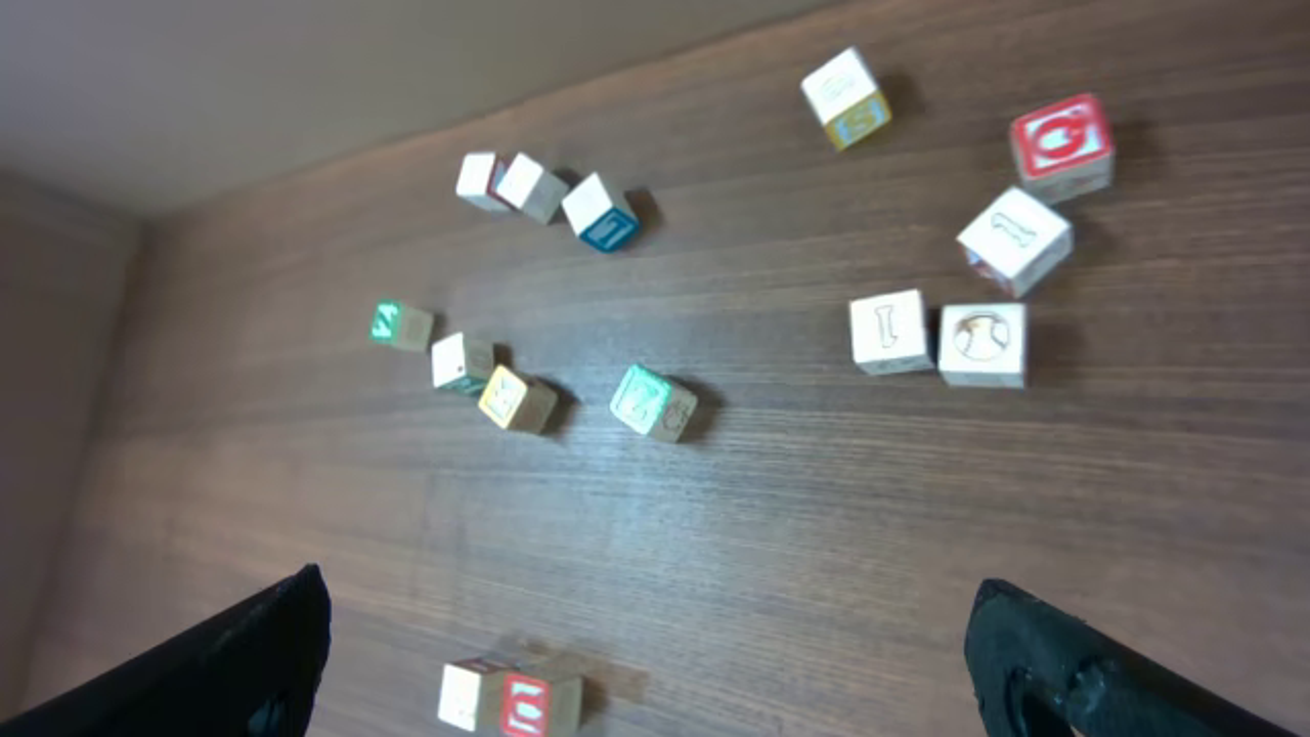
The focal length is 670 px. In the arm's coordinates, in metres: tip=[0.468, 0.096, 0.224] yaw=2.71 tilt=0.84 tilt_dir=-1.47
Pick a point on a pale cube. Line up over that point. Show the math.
Pale cube: at (985, 328)
Where the gripper would land: (911, 571)
Gap right in the image ≈ 0.042 m
Gap up in the image ≈ 0.096 m
Image right, in the arm's axes = (cos(yaw), sin(yaw)) = (cos(2.71), sin(2.71)) = (-0.908, 0.418)
Image up, in the arm's axes = (-sin(yaw), cos(yaw)) = (-0.418, -0.908)
Move = gap right * image right + gap up * image up = 0.042 * (-0.908, 0.418) + 0.096 * (-0.418, -0.908) = (-0.078, -0.070) m
Target = tip + move = (0.468, 0.096) + (-0.078, -0.070) = (0.390, 0.026) m
Length of the move = sqrt((-0.078)^2 + (-0.070)^2) = 0.105 m
Lined up before the move (within 0.02 m)? 0.105 >= 0.02, so no
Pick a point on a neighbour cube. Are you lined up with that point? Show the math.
Neighbour cube: at (1061, 144)
Where the gripper would land: (911, 571)
Gap right in the image ≈ 0.078 m
Gap up in the image ≈ 0.169 m
Image right, in the arm's axes = (cos(yaw), sin(yaw)) = (cos(2.71), sin(2.71)) = (-0.908, 0.418)
Image up, in the arm's axes = (-sin(yaw), cos(yaw)) = (-0.418, -0.908)
Move = gap right * image right + gap up * image up = 0.078 * (-0.908, 0.418) + 0.169 * (-0.418, -0.908) = (-0.141, -0.121) m
Target = tip + move = (0.468, 0.096) + (-0.141, -0.121) = (0.327, -0.025) m
Length of the move = sqrt((-0.141)^2 + (-0.121)^2) = 0.186 m
Lined up (within 0.02 m)? 0.186 >= 0.02, so no
